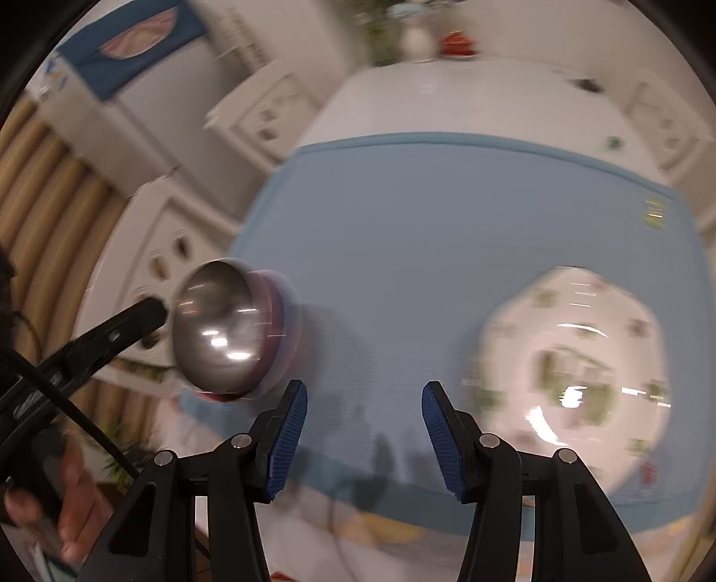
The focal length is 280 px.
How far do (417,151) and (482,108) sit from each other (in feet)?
0.697

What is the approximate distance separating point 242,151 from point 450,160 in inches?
16.34

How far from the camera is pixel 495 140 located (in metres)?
0.317

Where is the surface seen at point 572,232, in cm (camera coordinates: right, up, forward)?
(24.5, 9.8, 23.9)

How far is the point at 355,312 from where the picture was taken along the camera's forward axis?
286 mm

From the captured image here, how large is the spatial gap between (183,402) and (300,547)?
0.795 feet

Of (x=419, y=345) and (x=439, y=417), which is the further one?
(x=419, y=345)

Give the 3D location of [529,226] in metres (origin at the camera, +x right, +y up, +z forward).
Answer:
(0.191, 0.102, 0.259)

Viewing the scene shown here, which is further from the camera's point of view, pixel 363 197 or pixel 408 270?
pixel 363 197

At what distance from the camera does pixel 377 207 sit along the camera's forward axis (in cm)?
33.1

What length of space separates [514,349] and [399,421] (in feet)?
0.382

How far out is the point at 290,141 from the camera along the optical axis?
560mm

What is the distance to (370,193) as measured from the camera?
0.344 metres

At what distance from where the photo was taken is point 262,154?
50.7cm

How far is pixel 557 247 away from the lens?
240 mm

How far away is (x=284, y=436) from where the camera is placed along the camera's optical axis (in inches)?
3.43

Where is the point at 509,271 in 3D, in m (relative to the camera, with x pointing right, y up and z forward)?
(0.151, 0.046, 0.250)

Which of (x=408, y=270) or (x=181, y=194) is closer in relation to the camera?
(x=408, y=270)

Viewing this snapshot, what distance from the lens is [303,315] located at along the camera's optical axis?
0.305 metres

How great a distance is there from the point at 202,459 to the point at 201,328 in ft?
0.540

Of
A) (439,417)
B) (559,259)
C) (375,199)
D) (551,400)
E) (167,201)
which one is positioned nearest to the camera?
(439,417)

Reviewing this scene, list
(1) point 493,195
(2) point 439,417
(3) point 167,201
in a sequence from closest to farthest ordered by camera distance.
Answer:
(2) point 439,417
(1) point 493,195
(3) point 167,201

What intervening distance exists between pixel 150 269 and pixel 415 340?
44.5cm
